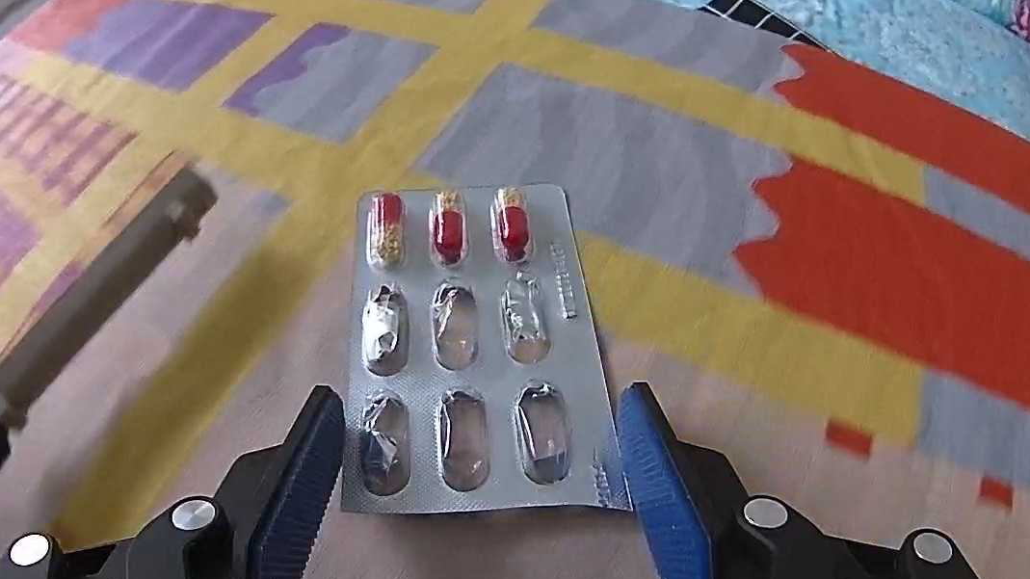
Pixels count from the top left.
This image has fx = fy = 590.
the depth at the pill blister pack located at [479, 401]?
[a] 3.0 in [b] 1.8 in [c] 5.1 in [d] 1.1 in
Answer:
[c] 5.1 in
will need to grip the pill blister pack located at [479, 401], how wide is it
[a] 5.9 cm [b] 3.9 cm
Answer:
[a] 5.9 cm
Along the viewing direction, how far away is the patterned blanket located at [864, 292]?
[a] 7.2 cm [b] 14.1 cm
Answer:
[b] 14.1 cm
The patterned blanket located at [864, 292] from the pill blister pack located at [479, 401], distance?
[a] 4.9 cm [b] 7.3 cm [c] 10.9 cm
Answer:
[c] 10.9 cm
